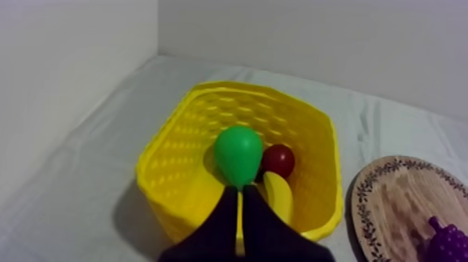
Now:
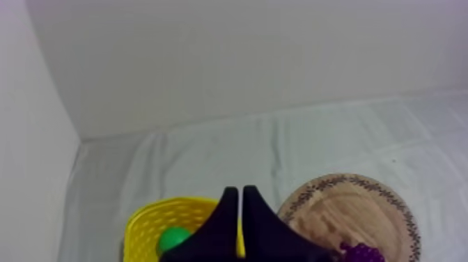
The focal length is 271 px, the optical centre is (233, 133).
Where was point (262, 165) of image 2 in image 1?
[349, 126]
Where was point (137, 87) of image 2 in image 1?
[241, 13]
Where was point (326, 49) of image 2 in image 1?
[434, 44]
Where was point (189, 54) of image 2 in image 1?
out of view
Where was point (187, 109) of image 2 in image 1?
[283, 55]
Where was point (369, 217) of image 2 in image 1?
[453, 213]
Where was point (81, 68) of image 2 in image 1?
out of view
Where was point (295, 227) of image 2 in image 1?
[377, 191]
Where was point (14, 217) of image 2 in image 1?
[59, 44]
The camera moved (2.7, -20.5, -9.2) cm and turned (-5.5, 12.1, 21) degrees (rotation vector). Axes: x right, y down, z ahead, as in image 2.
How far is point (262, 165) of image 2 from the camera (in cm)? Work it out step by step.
Match in image 1: (349, 126)
Lens distortion: too large to triangulate
Estimated depth ≈ 64.3 cm
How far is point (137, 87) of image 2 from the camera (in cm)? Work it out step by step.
Match in image 1: (241, 13)
Lens distortion: too large to triangulate
Estimated depth ≈ 68.5 cm
